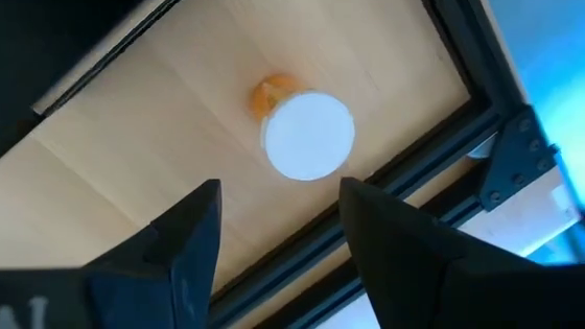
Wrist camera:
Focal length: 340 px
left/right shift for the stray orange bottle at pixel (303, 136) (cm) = right by 1.4
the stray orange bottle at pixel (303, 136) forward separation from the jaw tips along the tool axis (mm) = 51
